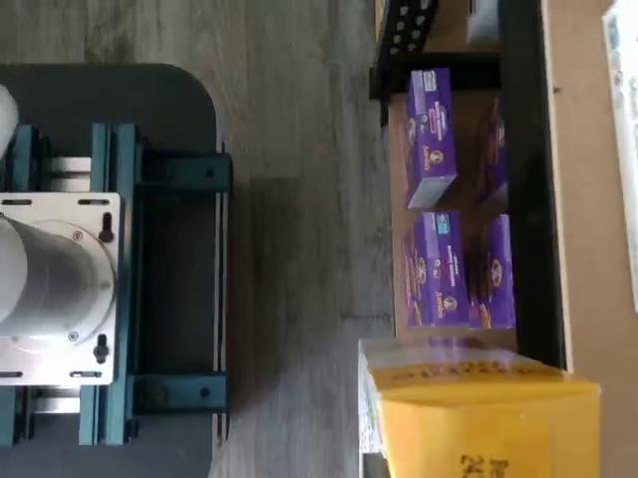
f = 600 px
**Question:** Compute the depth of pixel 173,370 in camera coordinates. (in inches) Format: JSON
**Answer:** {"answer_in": 25.8}

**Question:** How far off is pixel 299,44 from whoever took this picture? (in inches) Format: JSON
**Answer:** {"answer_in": 42.4}

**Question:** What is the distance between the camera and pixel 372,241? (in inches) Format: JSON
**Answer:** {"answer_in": 40.1}

